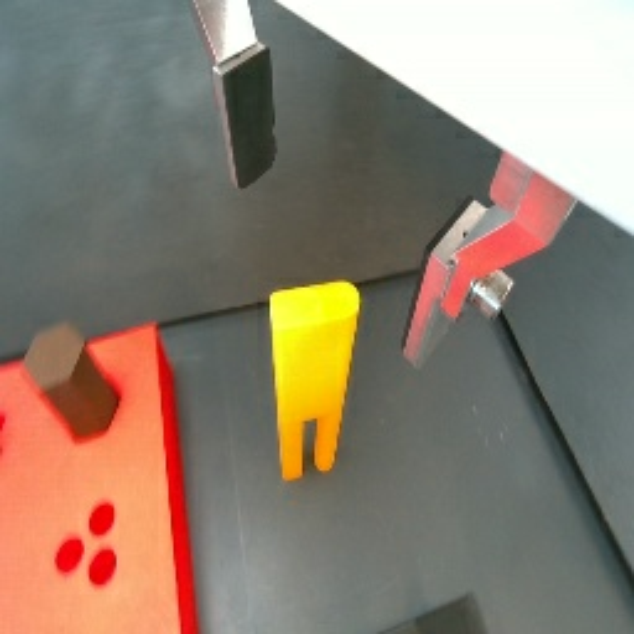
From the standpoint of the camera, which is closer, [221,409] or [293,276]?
[221,409]

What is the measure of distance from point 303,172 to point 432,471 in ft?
0.69

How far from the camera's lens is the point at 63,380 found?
0.674 ft

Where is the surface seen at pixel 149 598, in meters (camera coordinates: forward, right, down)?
(0.205, -0.085, 0.113)

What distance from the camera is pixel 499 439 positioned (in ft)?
1.00

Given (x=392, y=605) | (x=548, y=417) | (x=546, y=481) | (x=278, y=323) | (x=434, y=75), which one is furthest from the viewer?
(x=548, y=417)

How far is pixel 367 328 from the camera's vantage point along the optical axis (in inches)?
13.69

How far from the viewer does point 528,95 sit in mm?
60

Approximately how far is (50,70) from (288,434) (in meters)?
0.27

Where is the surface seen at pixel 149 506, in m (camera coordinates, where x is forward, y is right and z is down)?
(0.226, -0.094, 0.084)

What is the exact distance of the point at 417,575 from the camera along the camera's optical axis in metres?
0.26

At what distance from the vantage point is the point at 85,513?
22.3cm

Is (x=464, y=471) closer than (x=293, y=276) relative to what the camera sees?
Yes

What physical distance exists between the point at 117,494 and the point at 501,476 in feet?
0.88

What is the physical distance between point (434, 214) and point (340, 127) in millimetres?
108

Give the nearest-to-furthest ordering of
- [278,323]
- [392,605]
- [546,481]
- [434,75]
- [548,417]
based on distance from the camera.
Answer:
[434,75]
[278,323]
[392,605]
[546,481]
[548,417]

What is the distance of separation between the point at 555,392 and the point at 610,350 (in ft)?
0.14

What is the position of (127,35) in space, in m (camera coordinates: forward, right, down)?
(0.294, -0.140, -0.162)

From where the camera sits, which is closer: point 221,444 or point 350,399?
point 221,444

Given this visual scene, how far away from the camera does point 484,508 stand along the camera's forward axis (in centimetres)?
28.0

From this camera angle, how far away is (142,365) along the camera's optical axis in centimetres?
26.8

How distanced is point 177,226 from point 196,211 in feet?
0.06

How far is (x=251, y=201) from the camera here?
0.33 meters
